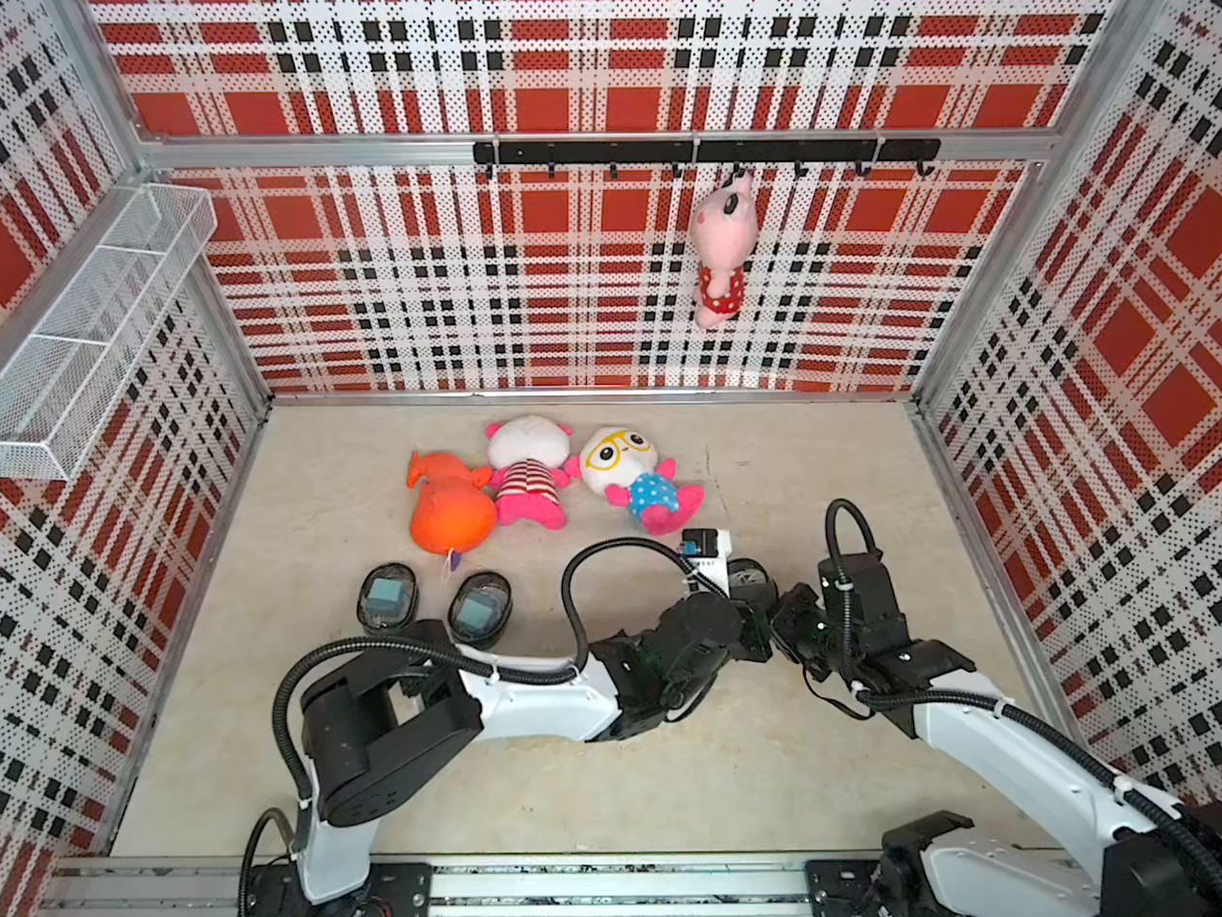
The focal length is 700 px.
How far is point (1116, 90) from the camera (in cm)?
84.2
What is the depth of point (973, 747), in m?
0.548
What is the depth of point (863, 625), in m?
0.663
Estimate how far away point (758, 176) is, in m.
0.972
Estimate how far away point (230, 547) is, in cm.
106.7
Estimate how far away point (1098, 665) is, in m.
0.887
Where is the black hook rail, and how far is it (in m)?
(550, 152), 0.901 m
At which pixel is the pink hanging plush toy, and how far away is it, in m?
(722, 226), 0.919 m
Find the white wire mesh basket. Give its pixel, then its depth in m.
(123, 284), 0.838 m
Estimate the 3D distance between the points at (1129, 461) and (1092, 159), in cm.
38.5
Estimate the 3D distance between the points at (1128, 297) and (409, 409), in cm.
104.1
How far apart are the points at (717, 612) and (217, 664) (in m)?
0.671
